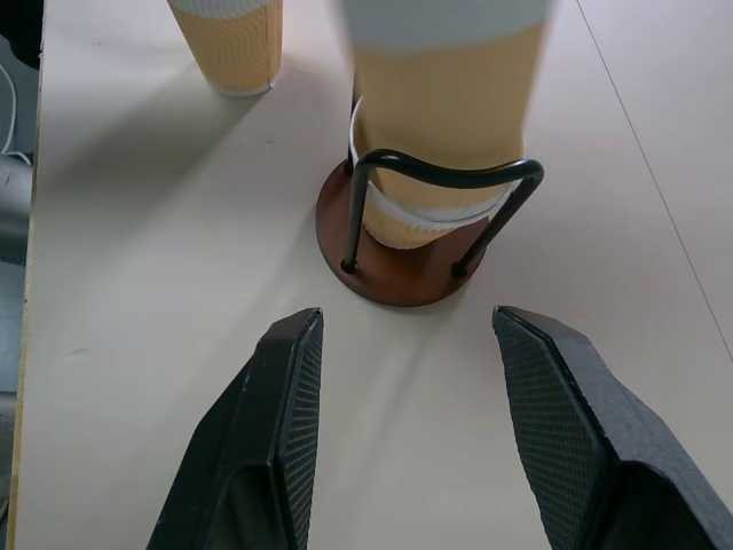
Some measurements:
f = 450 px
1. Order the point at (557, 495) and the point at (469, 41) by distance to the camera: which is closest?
the point at (557, 495)
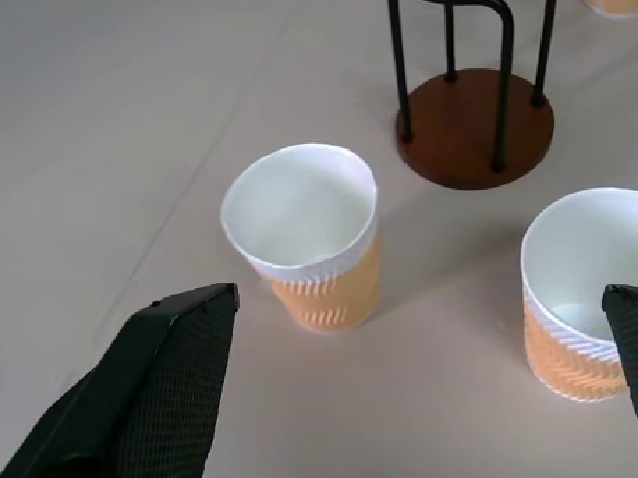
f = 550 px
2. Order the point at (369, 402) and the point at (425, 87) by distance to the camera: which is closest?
the point at (369, 402)
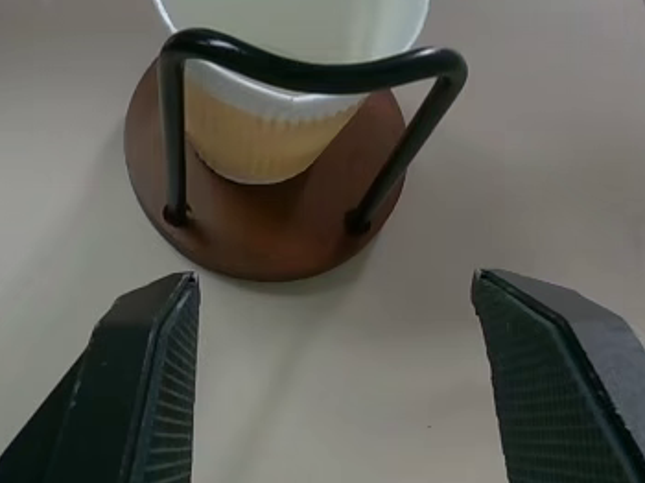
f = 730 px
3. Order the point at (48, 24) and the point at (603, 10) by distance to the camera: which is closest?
the point at (48, 24)
